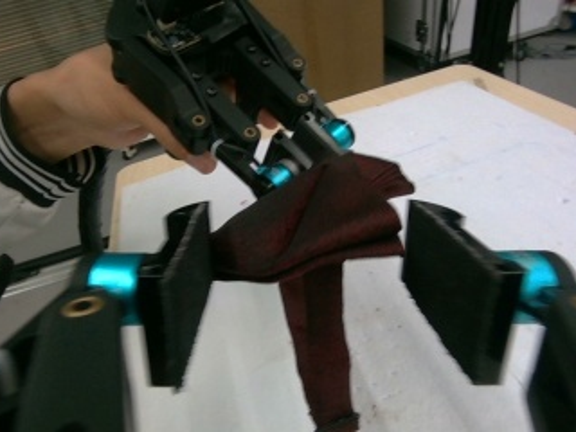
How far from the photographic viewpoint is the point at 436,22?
1.99 m

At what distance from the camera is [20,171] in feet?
0.80

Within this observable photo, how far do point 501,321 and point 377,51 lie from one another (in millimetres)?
2178

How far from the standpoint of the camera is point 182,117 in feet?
0.54

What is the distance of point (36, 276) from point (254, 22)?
1.69 metres

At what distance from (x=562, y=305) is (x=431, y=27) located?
7.610 feet

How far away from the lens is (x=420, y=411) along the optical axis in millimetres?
240

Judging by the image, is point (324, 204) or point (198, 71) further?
point (198, 71)

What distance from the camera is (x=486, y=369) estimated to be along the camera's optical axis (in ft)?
0.25

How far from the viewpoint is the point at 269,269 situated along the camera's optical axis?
0.10 meters

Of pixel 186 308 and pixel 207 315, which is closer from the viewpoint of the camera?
pixel 186 308

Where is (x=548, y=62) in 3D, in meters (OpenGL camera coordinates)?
(1.422, 0.844, -2.201)

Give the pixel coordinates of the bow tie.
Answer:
(310,224)

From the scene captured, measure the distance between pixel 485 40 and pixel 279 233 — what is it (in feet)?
4.77

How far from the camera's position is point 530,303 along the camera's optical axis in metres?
0.08

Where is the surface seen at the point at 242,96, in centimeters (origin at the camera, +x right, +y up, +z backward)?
(-2.5, 6.4, -20.8)

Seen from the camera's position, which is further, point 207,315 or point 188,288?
point 207,315

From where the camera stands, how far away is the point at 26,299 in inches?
56.17
